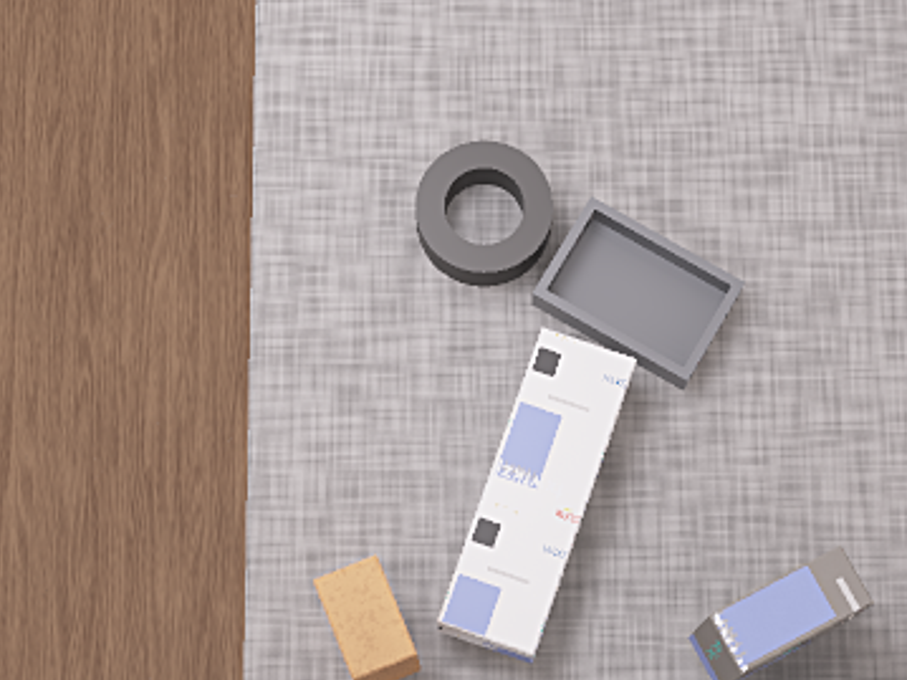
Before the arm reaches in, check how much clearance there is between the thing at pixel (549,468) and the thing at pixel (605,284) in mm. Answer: 6
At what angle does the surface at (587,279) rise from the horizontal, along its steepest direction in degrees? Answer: 0
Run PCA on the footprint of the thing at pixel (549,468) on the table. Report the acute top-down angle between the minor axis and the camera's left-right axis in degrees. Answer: 22
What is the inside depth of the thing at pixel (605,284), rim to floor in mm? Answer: 12
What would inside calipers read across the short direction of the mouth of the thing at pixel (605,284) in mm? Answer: 39
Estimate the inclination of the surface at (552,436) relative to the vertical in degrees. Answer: 90
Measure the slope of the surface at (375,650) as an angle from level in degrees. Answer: 1
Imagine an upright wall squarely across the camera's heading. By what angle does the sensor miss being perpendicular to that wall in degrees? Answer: 16
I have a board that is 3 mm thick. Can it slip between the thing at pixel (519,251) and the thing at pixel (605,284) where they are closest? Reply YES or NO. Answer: YES
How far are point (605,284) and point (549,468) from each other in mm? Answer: 89
